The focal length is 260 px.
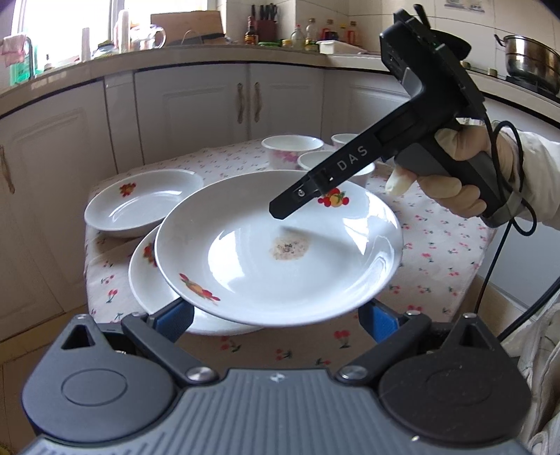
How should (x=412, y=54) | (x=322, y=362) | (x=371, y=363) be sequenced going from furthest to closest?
1. (x=322, y=362)
2. (x=412, y=54)
3. (x=371, y=363)

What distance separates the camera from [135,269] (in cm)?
21.0

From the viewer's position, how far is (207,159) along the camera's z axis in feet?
1.77

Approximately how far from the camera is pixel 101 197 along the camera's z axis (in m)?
0.34

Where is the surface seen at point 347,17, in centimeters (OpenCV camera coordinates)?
(40.7, -127.0, 108.4)

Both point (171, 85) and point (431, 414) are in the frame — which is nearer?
point (431, 414)

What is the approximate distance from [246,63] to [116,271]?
795 mm

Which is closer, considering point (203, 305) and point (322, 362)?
point (203, 305)

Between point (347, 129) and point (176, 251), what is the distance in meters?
1.01

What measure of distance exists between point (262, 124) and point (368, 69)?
1.511 feet

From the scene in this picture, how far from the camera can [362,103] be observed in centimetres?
88.7

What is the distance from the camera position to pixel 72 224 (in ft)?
2.00

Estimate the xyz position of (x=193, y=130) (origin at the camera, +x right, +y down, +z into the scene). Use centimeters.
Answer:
(-26.9, -33.4, 75.2)

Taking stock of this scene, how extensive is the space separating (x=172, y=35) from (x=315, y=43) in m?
0.68

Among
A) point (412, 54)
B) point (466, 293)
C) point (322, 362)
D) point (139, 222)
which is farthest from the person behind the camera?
point (139, 222)

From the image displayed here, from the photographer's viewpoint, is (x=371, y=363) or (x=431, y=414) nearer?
(x=431, y=414)

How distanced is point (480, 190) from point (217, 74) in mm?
806

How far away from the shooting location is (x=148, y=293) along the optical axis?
7.78 inches

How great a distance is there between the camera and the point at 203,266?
0.18 m

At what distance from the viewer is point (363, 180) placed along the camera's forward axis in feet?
1.11

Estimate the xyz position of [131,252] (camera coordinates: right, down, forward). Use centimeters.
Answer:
(-17.5, 2.1, 27.7)

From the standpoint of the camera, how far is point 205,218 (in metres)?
0.20

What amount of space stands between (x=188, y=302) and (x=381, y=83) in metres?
0.98
